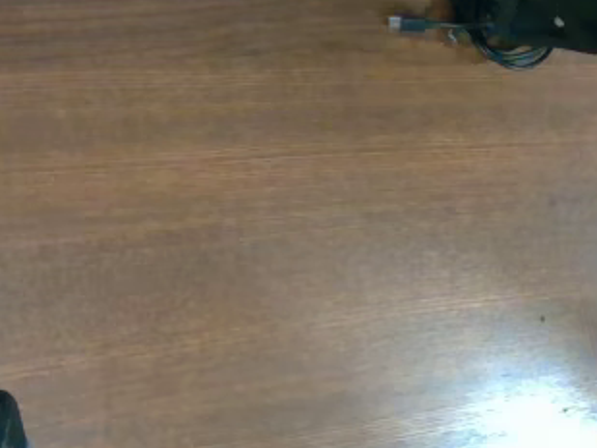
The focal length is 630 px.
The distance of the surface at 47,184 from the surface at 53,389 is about eleven centimetres.
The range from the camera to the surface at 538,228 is forty-one centimetres.
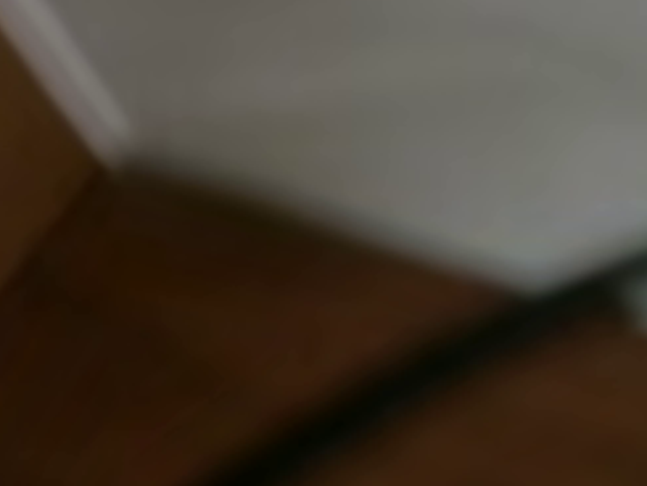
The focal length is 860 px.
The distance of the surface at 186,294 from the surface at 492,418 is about fifteen centimetres.
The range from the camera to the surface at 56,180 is forty-three centimetres.
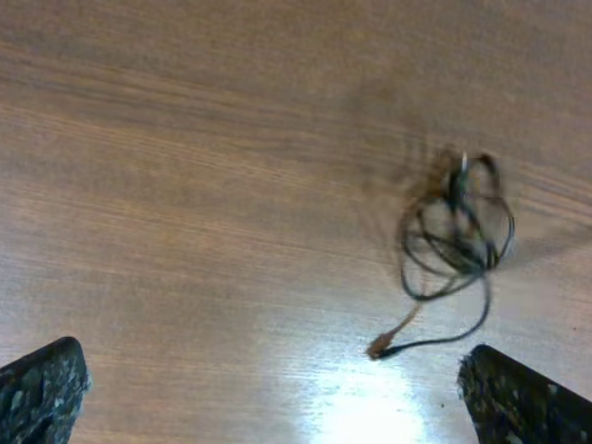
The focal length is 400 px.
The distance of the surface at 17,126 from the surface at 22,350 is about fifteen centimetres.
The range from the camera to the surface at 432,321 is thirty-four centimetres.
